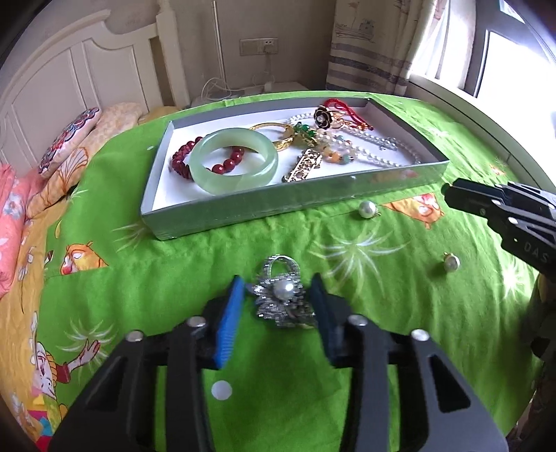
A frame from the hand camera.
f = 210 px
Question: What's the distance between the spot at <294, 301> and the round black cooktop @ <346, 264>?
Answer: Round black cooktop not found.

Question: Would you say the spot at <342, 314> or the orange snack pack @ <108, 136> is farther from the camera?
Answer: Not found.

Question: Locate a green bedspread with one point.
Answer: <146, 284>

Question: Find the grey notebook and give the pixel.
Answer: Not in frame.

